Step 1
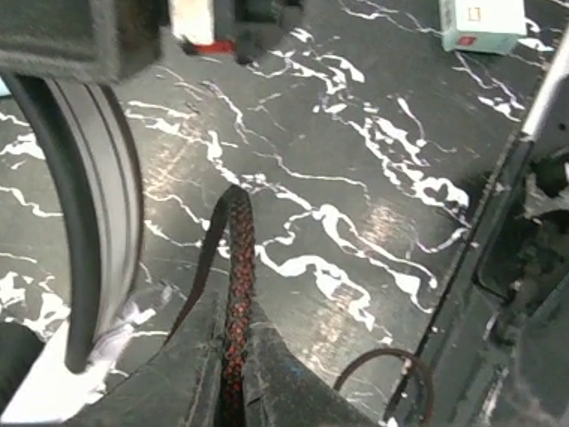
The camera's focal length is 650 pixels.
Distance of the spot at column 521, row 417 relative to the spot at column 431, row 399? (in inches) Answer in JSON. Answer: {"answer_in": 2.8}
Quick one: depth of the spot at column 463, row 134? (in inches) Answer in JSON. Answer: {"answer_in": 20.8}
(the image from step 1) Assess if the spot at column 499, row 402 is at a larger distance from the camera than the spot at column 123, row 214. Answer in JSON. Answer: {"answer": true}
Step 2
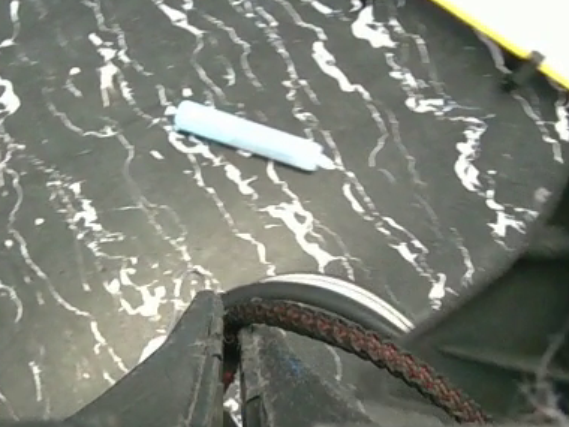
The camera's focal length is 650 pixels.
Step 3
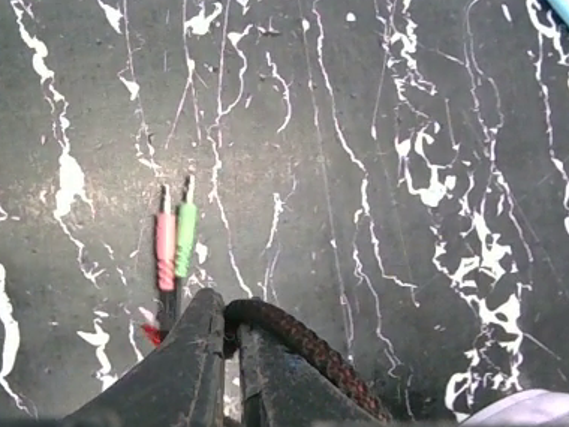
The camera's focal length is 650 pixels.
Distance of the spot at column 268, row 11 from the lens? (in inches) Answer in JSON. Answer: {"answer_in": 12.9}
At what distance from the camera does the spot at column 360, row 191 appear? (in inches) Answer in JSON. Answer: {"answer_in": 13.4}
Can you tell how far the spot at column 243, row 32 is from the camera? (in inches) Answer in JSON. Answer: {"answer_in": 12.7}
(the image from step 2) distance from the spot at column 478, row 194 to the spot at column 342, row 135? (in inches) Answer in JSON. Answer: {"answer_in": 4.9}
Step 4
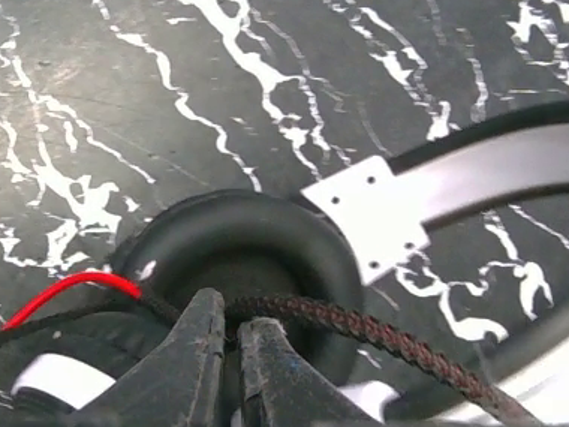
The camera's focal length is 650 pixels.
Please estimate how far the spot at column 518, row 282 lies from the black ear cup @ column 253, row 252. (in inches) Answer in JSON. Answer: {"answer_in": 7.2}
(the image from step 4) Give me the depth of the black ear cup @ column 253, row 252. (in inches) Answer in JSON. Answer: {"answer_in": 9.4}
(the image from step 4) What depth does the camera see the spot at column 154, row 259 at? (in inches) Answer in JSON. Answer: {"answer_in": 8.9}
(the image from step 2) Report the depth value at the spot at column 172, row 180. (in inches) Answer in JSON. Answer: {"answer_in": 19.8}
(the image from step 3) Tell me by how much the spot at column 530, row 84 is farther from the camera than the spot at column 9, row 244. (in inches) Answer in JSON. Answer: {"answer_in": 4.6}
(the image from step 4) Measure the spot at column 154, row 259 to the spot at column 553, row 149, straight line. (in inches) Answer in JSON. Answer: {"answer_in": 5.2}
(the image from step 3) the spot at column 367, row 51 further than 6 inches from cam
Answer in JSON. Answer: {"answer": true}
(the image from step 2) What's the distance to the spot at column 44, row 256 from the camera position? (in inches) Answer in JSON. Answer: {"answer_in": 18.3}
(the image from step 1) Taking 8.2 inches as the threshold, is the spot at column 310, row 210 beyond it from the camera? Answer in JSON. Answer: {"answer": true}
